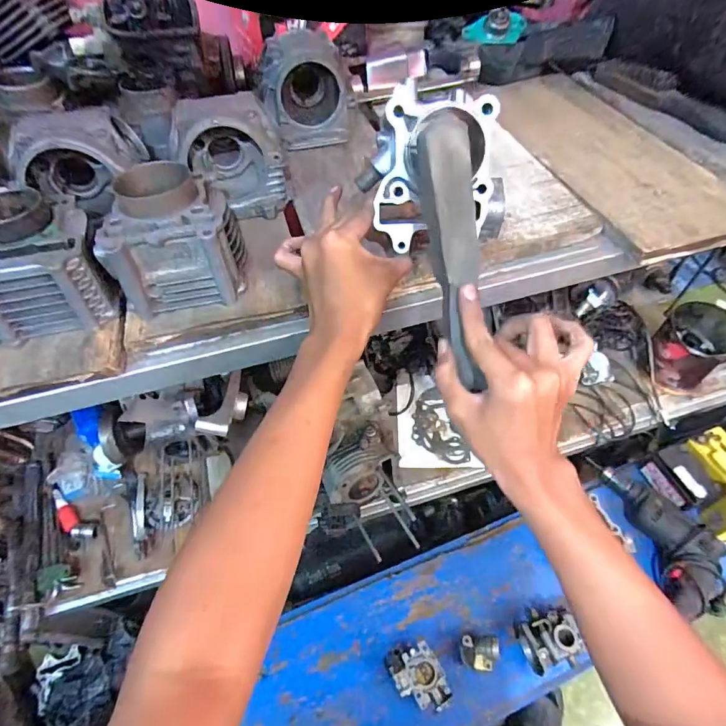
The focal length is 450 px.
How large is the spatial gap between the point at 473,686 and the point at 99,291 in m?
0.801

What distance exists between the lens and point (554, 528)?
1.061 feet

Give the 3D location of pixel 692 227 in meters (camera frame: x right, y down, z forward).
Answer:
(0.350, -0.144, 0.479)

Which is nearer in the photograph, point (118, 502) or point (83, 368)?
point (83, 368)

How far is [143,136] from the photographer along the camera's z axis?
54.2 cm

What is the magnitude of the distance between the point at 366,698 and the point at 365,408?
0.471m

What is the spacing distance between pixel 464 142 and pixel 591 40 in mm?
536

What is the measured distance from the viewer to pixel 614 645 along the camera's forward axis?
304 millimetres

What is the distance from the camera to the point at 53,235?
366 millimetres

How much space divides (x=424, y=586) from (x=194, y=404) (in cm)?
52.9

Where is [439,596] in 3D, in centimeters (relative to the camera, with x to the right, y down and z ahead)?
(13.9, 42.2, 81.7)

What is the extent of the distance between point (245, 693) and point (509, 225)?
465mm

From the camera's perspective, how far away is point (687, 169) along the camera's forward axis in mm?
539

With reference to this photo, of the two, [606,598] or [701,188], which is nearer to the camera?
[606,598]

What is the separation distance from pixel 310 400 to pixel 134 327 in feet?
0.596

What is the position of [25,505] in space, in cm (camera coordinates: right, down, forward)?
(-66.1, 27.9, 88.2)

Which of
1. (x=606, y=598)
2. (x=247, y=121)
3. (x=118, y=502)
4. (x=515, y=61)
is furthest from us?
(x=118, y=502)

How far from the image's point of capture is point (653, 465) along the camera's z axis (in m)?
0.916

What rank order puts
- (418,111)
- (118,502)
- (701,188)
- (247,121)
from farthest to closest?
(118,502) → (701,188) → (247,121) → (418,111)

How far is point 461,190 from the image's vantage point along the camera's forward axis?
1.084 ft

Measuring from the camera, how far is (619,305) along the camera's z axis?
3.532 ft

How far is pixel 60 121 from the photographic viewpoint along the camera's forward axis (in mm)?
420

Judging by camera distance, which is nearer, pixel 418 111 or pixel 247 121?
pixel 418 111
